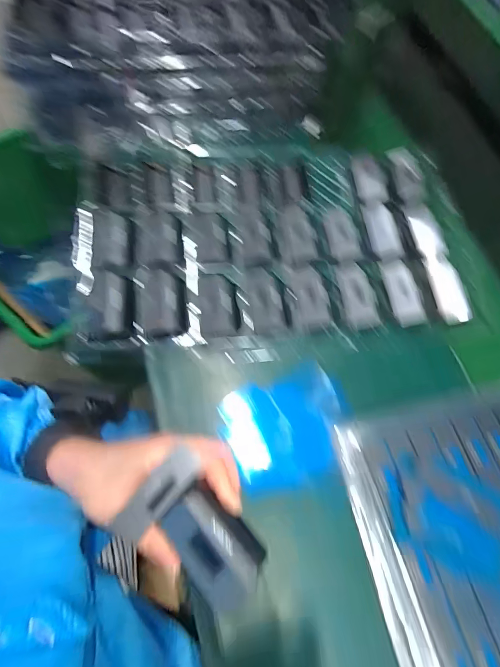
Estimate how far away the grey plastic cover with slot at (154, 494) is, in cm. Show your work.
Endpoints: (194, 453), (117, 537)
Actual span ≈ 7.9 cm
Span in the image = √((194 − 117)² + (537 − 453)²) = 114 px
Focal length ≈ 340 px
Depth = focal length × actual span ÷ span in the image = 340 × 7.9 ÷ 114 = 23.6 cm
